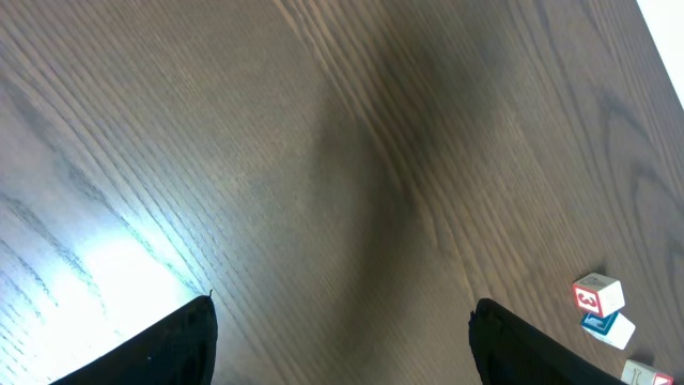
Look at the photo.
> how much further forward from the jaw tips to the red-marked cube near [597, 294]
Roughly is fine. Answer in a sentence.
The remaining forward travel before the fingers are even with the red-marked cube near [597, 294] is 20 centimetres.
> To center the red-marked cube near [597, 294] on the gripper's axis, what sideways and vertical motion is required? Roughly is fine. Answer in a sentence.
The alignment correction needed for the red-marked cube near [597, 294] in the end effector's frame is 26 centimetres to the right and 17 centimetres down.
